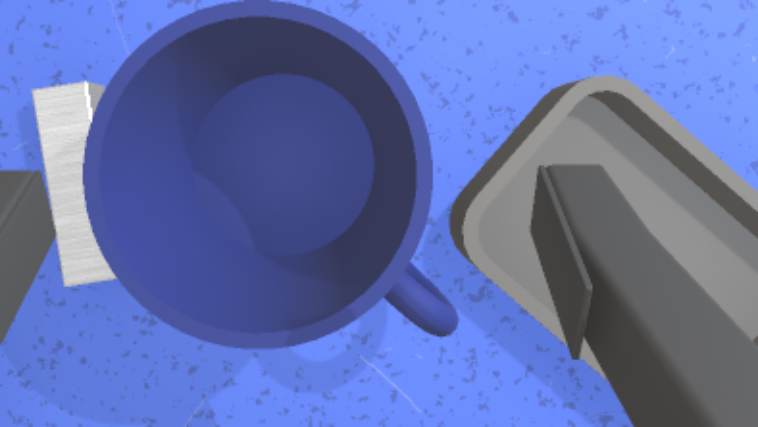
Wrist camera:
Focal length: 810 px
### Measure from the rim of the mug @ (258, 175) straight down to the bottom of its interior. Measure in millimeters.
~113 mm.

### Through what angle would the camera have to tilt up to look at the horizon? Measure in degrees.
~84°.

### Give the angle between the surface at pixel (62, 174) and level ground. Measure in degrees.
~0°.

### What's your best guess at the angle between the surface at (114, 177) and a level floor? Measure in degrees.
~88°.

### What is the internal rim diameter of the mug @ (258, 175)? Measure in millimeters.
~83 mm.

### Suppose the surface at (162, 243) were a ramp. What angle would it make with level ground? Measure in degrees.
~88°.

